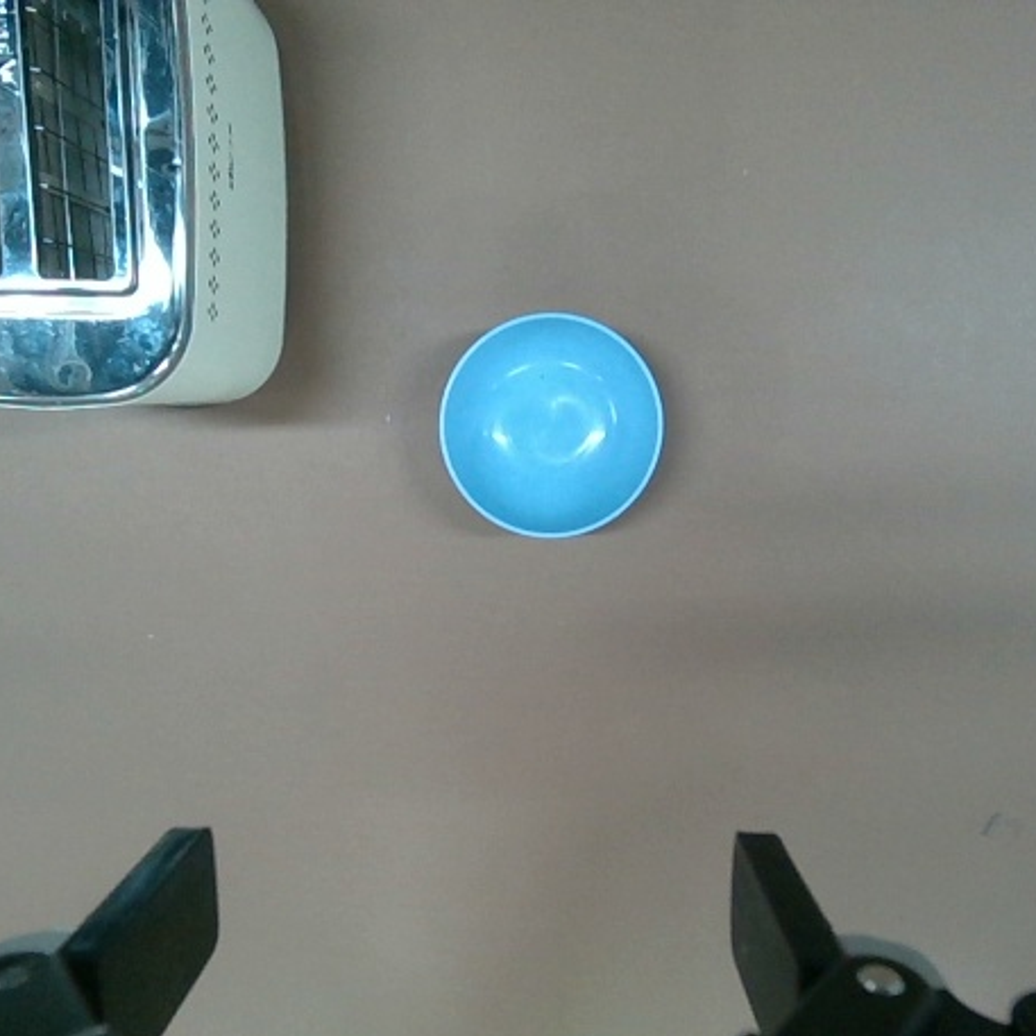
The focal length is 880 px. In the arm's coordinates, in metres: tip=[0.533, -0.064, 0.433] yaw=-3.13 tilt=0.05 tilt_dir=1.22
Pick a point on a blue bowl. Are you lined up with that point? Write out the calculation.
Blue bowl: at (554, 425)
Going straight down, the gripper lands at: (525, 557)
Offset right in the picture ≈ 0.021 m
Offset up in the picture ≈ 0.089 m
Picture right, in the arm's axes = (cos(yaw), sin(yaw)) = (cos(-3.13), sin(-3.13)) = (-1.000, -0.012)
Picture up, in the arm's axes = (-sin(yaw), cos(yaw)) = (0.012, -1.000)
Move = offset right * picture right + offset up * picture up = 0.021 * (-1.000, -0.012) + 0.089 * (0.012, -1.000) = (-0.020, -0.089) m
New position = tip + move = (0.533, -0.064) + (-0.020, -0.089) = (0.513, -0.153) m
Distance to move = sqrt((-0.020)^2 + (-0.089)^2) = 0.091 m
Lined up (within 0.02 m)? 0.091 >= 0.02, so no
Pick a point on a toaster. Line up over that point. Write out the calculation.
Toaster: at (71, 193)
Going straight down, the gripper lands at: (525, 557)
Offset right in the picture ≈ -0.212 m
Offset up in the picture ≈ 0.204 m
Picture right, in the arm's axes = (cos(yaw), sin(yaw)) = (cos(-3.13), sin(-3.13)) = (-1.000, -0.012)
Picture up, in the arm's axes = (-sin(yaw), cos(yaw)) = (0.012, -1.000)
Move = offset right * picture right + offset up * picture up = -0.212 * (-1.000, -0.012) + 0.204 * (0.012, -1.000) = (0.214, -0.201) m
New position = tip + move = (0.533, -0.064) + (0.214, -0.201) = (0.747, -0.265) m
Distance to move = sqrt(0.214^2 + (-0.201)^2) = 0.294 m
Already lined up (within 0.02 m)? 0.294 >= 0.02, so no
